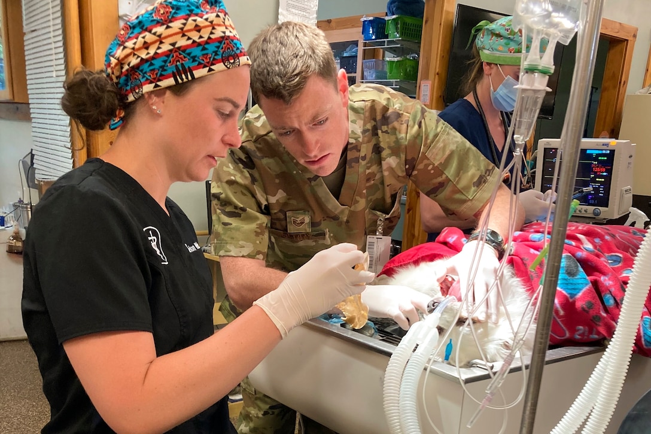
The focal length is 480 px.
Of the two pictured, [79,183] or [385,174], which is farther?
[385,174]

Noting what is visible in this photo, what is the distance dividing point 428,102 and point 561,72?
1.78m

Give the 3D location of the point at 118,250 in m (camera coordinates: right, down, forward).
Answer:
(-0.29, 0.05, 0.67)

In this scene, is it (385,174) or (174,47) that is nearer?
(174,47)

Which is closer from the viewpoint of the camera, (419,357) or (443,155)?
(419,357)

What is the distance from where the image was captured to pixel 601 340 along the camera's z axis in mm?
917

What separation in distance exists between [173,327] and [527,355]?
0.58 metres

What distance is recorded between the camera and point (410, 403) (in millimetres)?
708

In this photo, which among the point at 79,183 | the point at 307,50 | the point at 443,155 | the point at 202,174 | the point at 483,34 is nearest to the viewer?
the point at 79,183

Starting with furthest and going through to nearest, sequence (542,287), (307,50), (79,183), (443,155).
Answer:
(443,155)
(307,50)
(79,183)
(542,287)

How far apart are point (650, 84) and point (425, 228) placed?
12.1 feet

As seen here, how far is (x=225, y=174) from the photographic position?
1.24 meters

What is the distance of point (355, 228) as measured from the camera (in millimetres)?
1394

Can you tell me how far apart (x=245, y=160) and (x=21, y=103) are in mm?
2773

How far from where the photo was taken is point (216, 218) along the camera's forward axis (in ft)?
4.00

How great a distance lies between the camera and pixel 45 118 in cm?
227

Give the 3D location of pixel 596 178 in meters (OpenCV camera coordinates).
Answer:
(0.97, -0.14, 1.71)

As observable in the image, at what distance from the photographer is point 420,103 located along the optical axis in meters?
1.43

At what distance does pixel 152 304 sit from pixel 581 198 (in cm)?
158

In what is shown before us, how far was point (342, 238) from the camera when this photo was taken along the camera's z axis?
139 centimetres

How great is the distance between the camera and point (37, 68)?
7.39 ft

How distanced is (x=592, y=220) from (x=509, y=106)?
52 cm

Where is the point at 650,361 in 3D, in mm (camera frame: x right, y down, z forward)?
(617, 275, 911)
